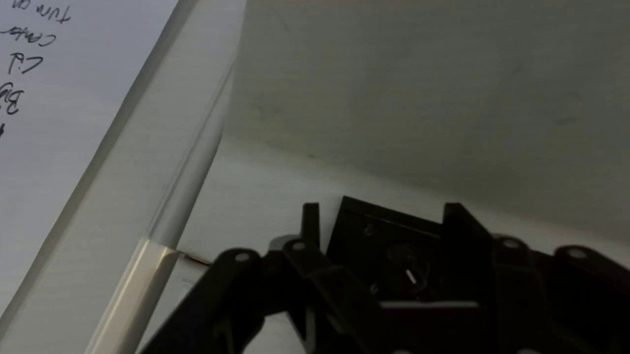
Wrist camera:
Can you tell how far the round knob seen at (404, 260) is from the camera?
6.9 in.
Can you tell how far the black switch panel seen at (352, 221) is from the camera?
7.3 in.
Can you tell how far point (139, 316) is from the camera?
7.7 in.
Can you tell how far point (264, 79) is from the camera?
6.4 in.
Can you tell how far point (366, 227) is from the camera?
7.2 in.
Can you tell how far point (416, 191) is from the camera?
7.2 in.
